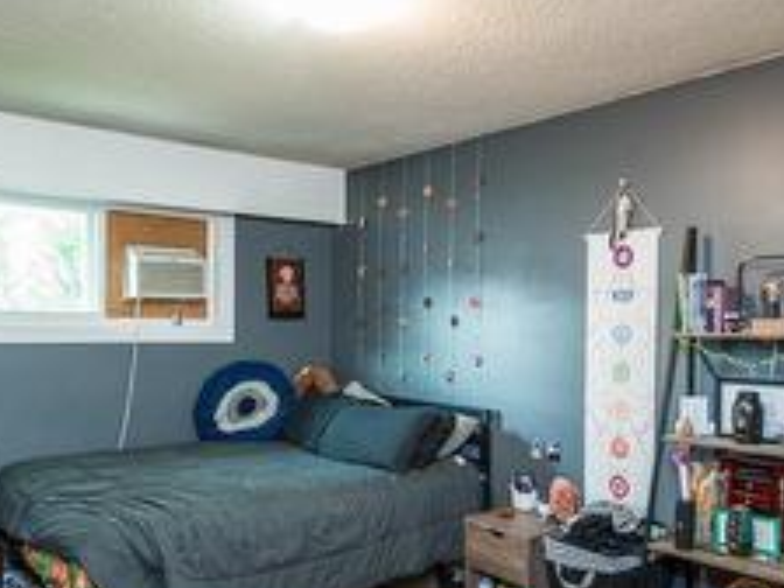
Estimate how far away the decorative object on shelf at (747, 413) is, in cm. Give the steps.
Endpoints: (747, 390), (747, 443)
Physical size ≈ 18.7 cm
Apparent size = 443 - 390 = 53 px
Focal length ≈ 730 px
Distance = focal length · physical size / apparent size = 730 · 18.7 / 53 = 257.6 cm
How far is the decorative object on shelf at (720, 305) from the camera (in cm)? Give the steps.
Endpoints: (722, 279), (722, 333)
Physical size ≈ 20.4 cm
Apparent size = 333 - 279 = 54 px
Distance = focal length · physical size / apparent size = 730 · 20.4 / 54 = 275.8 cm
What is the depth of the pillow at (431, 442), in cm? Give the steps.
Endpoints: (446, 409), (418, 468)
Physical size ≈ 32.6 cm
Apparent size = √((446 - 418)² + (468 - 409)²) = 65 px
Distance = focal length · physical size / apparent size = 730 · 32.6 / 65 = 366.1 cm
